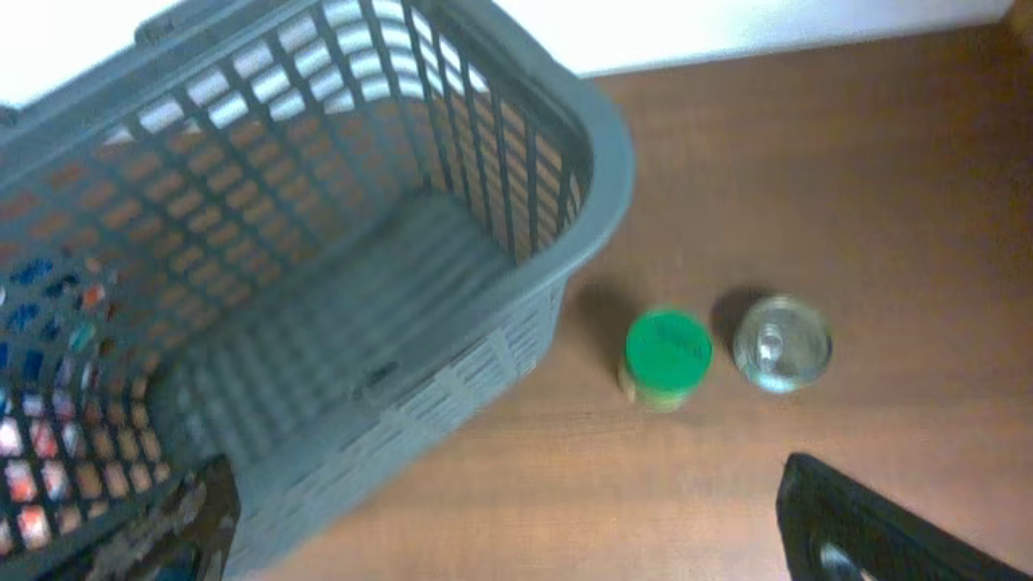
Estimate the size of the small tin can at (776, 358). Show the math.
True size ≈ 8.0 cm
Edges: (762, 388), (803, 305)
Size in the image = √((803 - 762)² + (388 - 305)²) = 93 px
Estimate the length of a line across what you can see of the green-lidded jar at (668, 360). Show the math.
True size ≈ 6.2 cm
Edges: (626, 341), (702, 377)
Size in the image = √((702 - 626)² + (377 - 341)²) = 84 px
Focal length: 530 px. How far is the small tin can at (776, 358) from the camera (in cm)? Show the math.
Depth = focal length × true size / size in the image = 530 × 8.0 / 93 = 45.6 cm
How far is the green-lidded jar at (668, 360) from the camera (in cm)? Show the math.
Depth = focal length × true size / size in the image = 530 × 6.2 / 84 = 39.1 cm
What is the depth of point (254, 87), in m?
0.385
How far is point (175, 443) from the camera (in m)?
0.476
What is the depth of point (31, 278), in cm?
37.0
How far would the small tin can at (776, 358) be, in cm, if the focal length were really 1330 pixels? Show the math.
Depth = focal length × true size / size in the image = 1330 × 8.0 / 93 = 114.4 cm
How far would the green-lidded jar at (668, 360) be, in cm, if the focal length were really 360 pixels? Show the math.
Depth = focal length × true size / size in the image = 360 × 6.2 / 84 = 26.6 cm
